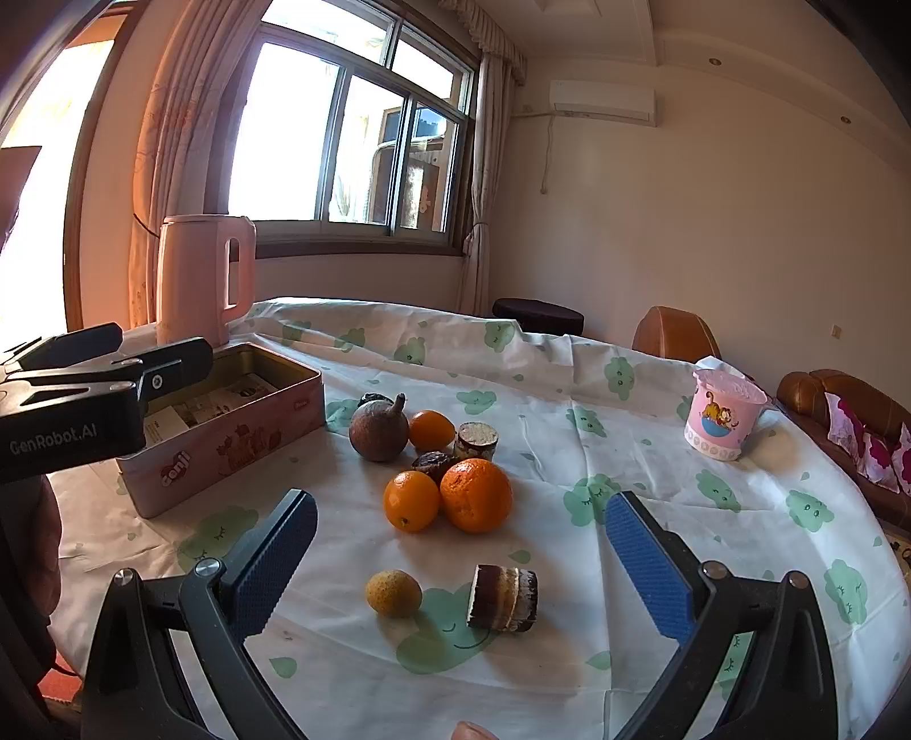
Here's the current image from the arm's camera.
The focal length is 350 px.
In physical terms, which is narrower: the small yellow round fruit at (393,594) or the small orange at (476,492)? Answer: The small yellow round fruit
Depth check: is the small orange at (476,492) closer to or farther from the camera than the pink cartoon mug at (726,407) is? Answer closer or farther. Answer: Closer
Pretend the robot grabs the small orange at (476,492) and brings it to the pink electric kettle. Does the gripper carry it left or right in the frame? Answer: Left
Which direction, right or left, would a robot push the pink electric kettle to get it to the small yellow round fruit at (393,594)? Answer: Right
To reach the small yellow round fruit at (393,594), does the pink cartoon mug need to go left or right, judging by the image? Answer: Left
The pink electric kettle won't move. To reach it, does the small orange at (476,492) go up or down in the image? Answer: Up
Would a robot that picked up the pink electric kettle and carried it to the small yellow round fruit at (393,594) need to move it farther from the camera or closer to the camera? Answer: Closer
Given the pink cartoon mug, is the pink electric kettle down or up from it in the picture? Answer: Up
